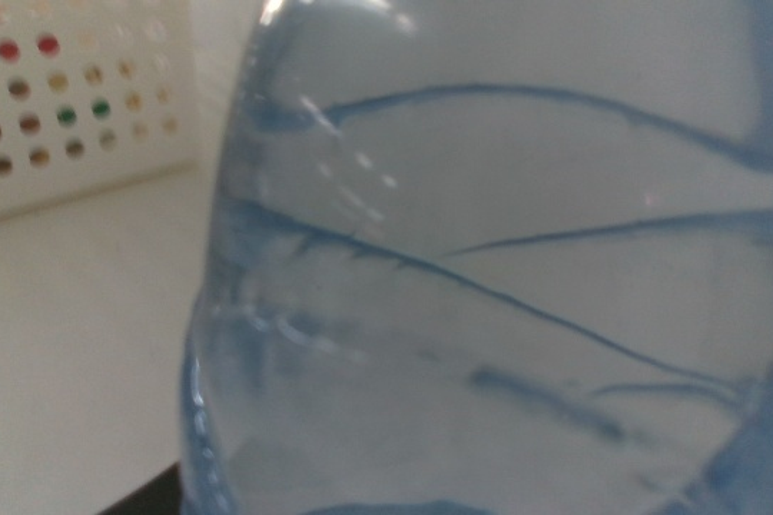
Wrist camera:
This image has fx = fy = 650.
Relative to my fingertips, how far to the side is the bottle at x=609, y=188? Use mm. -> Something like 84mm to the right.
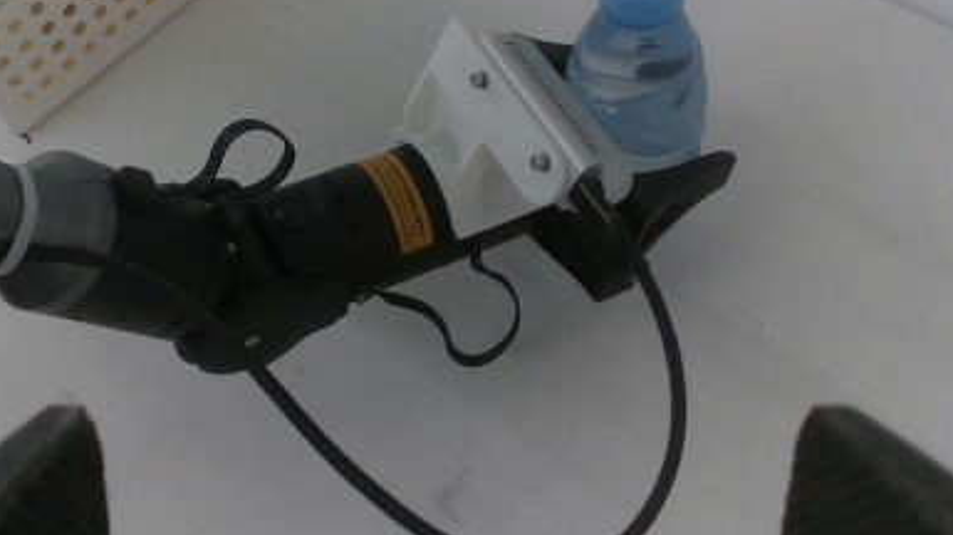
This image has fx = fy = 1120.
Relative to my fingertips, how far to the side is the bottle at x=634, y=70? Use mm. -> Something like 94mm to the right.
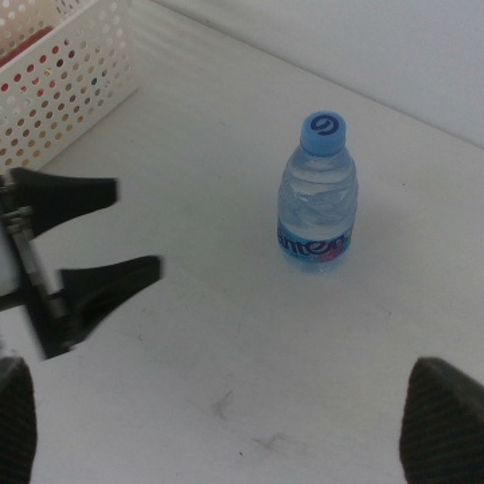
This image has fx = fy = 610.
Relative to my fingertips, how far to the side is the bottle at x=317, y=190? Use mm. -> Something like 94mm to the right.
